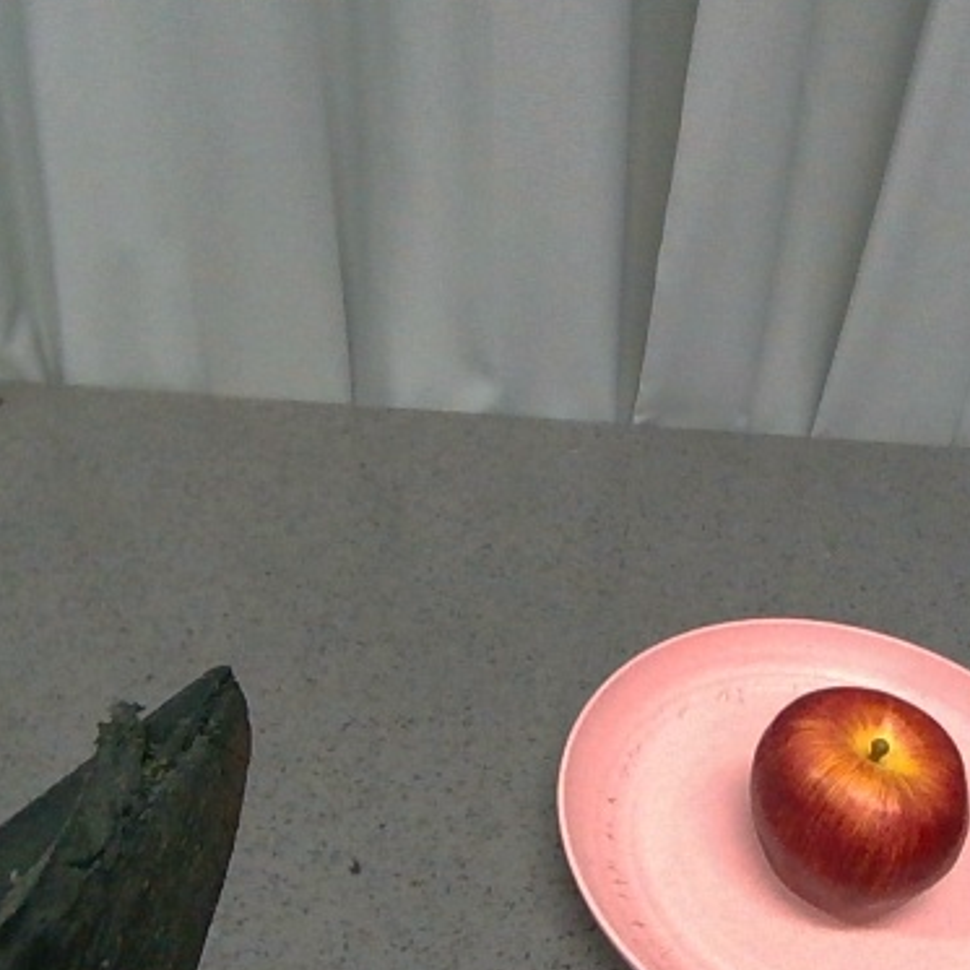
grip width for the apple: 79mm
